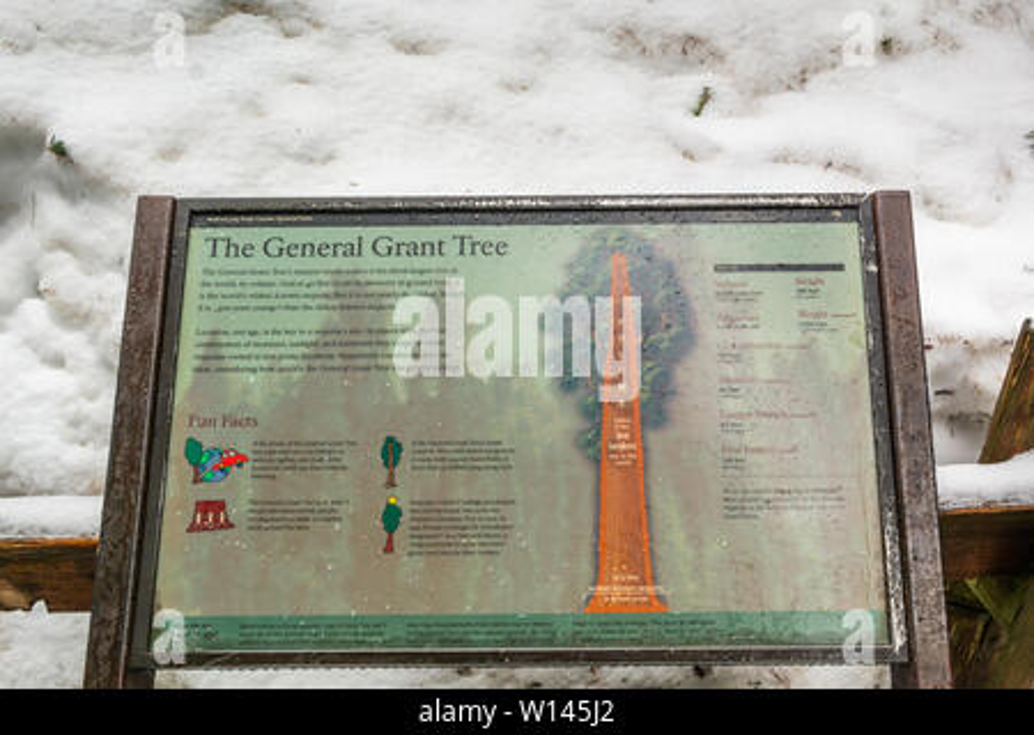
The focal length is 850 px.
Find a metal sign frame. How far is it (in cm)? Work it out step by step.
Pixel: (885, 393)
Opposite edges: (113, 428), (927, 421)
Size in the image = sqrt((927 - 113)**2 + (428 - 421)**2) = 814 px
True size ~ 100.5 cm
Distance = focal length * true size / size in the image = 850 * 100.5 / 814 = 104.9 cm
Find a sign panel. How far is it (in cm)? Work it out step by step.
Pixel: (522, 439)
Opposite edges: (157, 439), (888, 432)
Size in the image = sqrt((888 - 157)**2 + (439 - 432)**2) = 731 px
True size ~ 91.5 cm
Distance = focal length * true size / size in the image = 850 * 91.5 / 731 = 106.4 cm
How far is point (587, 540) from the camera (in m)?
1.05
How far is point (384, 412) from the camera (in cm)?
106.6
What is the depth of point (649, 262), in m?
1.10
